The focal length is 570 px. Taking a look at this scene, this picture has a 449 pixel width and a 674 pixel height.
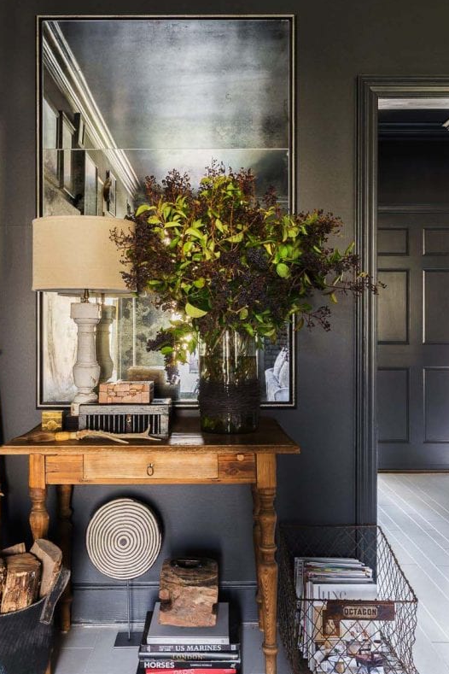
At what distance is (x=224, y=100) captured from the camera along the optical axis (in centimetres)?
245

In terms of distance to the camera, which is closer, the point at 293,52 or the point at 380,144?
the point at 293,52

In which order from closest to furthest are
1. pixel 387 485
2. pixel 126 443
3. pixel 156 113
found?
pixel 126 443, pixel 156 113, pixel 387 485

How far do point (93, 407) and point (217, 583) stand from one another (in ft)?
2.66

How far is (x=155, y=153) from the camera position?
2424mm

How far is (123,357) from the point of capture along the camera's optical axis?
245 cm

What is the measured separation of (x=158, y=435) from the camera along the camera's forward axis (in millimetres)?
2072

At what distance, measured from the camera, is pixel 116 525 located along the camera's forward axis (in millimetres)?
2258

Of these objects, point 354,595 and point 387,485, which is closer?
point 354,595

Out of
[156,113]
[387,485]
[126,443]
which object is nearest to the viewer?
[126,443]

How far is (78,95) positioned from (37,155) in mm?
309

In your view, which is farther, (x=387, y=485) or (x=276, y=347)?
(x=387, y=485)

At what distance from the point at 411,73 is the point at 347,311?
3.50ft

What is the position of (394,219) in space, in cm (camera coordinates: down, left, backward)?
(-101, -146, -498)

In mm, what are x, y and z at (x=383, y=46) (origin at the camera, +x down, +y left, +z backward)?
(-1264, -692, -2508)

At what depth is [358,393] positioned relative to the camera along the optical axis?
98.9 inches

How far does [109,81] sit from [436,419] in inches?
155

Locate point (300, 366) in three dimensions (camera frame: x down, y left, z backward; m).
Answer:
(0.13, -0.33, -2.51)

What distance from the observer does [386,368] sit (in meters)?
5.01

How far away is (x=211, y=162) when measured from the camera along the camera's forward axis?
8.01ft

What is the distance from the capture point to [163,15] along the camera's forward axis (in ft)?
8.00

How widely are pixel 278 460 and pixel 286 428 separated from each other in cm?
15

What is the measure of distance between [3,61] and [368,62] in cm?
158
